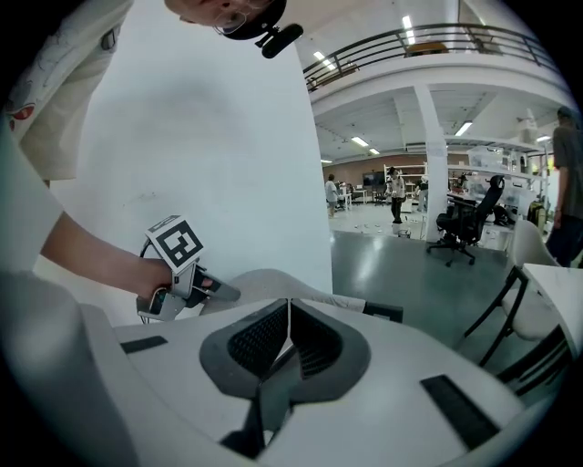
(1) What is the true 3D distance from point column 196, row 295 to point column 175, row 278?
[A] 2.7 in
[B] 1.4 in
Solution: A
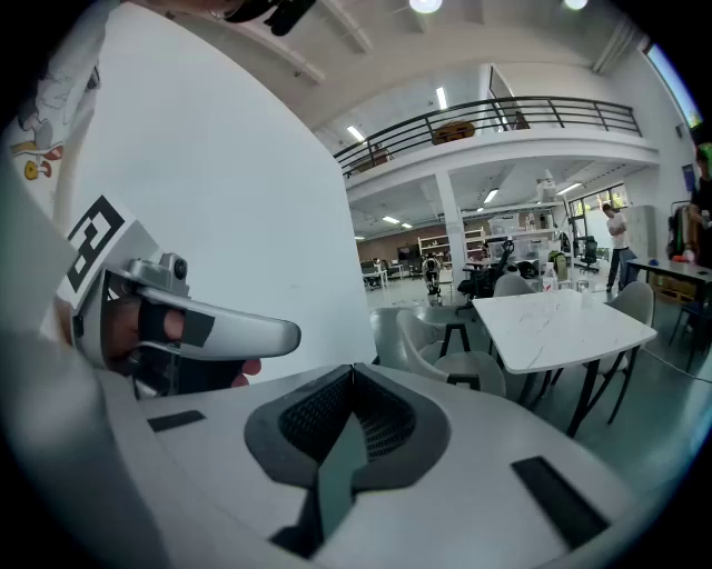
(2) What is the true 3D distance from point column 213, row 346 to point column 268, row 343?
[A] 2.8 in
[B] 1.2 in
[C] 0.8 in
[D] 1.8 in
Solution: B
